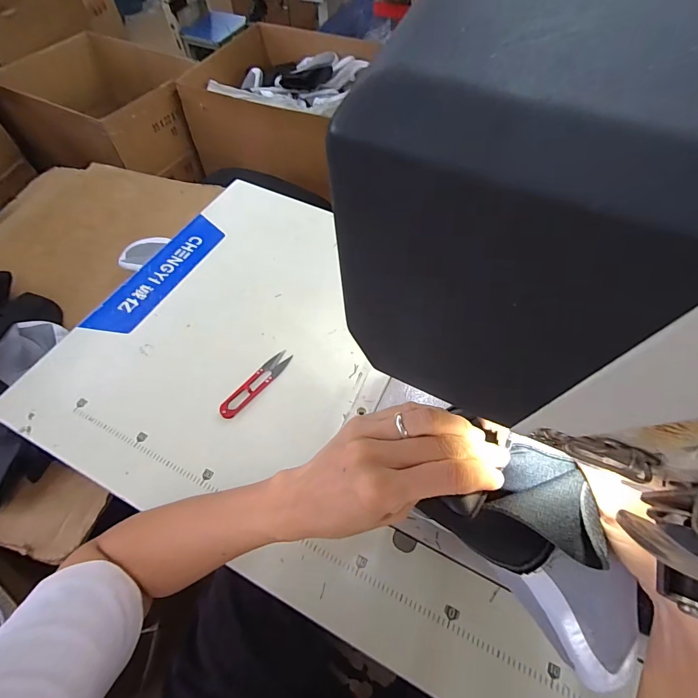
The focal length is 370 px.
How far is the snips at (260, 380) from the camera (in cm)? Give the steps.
Edges: (222, 417), (290, 355)
Physical size: about 12.5 cm
Size in pixels = sqrt((290 - 222)^2 + (417 - 355)^2) = 92 px
Depth = focal length * physical size / size in pixels = 370 * 12.5 / 92 = 50.3 cm
